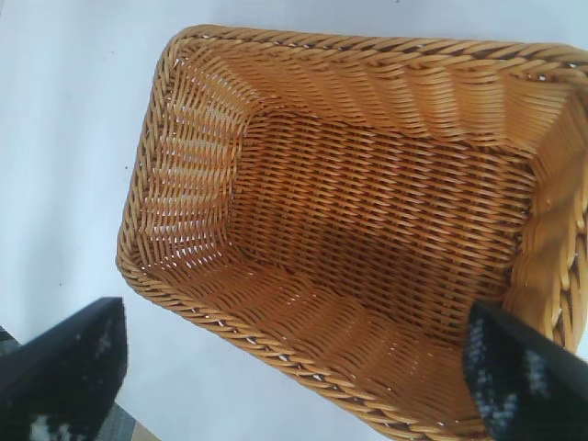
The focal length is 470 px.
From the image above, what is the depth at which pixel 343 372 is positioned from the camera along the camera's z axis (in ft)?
0.824

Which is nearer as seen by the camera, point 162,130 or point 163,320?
point 162,130

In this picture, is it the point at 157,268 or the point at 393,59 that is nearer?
the point at 393,59

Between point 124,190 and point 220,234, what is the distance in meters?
0.137

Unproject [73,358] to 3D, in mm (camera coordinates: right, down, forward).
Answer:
(-44, 30, 94)

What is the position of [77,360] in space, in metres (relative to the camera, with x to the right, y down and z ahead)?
(-0.044, 0.031, 0.096)

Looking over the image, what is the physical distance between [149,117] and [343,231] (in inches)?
6.34

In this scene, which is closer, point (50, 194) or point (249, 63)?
point (249, 63)

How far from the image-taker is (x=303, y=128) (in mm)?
357

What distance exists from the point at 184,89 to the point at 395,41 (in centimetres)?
16.2

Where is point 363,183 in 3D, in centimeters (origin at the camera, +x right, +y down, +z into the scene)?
(4.6, -1.8, 32.9)

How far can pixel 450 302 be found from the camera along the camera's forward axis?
0.956ft

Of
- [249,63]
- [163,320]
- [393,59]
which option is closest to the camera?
[393,59]

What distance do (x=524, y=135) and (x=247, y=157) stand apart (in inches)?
7.99

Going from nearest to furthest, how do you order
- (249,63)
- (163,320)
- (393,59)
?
(393,59), (249,63), (163,320)

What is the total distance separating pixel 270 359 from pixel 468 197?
0.154 m

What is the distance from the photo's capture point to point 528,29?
11.35 inches

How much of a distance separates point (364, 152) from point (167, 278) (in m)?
0.162

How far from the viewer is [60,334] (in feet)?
0.312

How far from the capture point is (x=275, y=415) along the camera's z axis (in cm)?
36.3

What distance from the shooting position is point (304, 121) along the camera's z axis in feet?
1.171

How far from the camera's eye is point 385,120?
0.311m

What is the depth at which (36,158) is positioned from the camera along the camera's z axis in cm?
54.1
